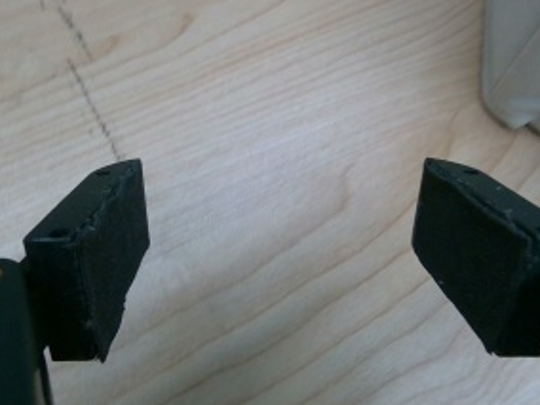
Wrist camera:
- the surface at x=259, y=379 distance from lens: 12.0 centimeters
- depth at the surface at x=97, y=183: 8.9 centimeters
- farther target (the surface at x=16, y=295, the surface at x=371, y=149): The surface at x=371, y=149
- the surface at x=533, y=46 distance to camera: 15.2 centimeters
- estimated depth of the surface at x=231, y=124: 15.9 centimeters
- the surface at x=331, y=90 camera depth: 17.4 centimeters
